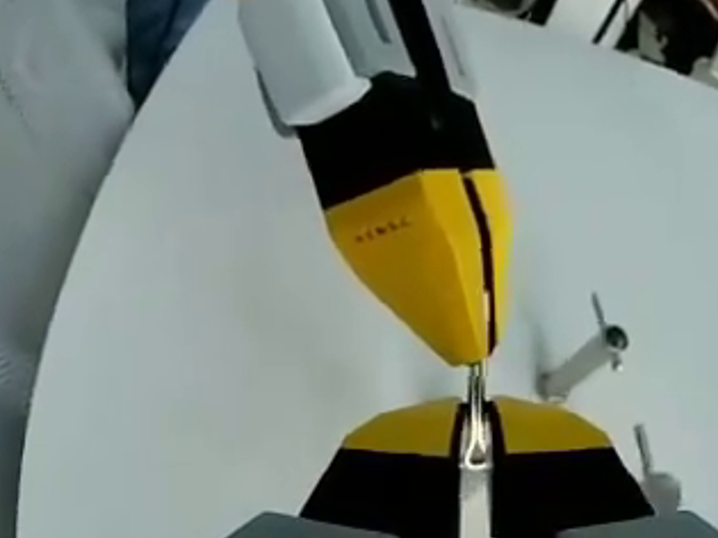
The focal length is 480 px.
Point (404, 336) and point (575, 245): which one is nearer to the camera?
point (404, 336)
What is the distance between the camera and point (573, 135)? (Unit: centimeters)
37.5
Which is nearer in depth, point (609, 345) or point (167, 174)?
point (609, 345)
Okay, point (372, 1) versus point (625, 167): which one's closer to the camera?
point (372, 1)
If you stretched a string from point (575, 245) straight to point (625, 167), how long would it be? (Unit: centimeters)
12.7
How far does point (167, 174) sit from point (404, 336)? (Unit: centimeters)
16.6
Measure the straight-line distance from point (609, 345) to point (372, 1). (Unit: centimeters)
16.6
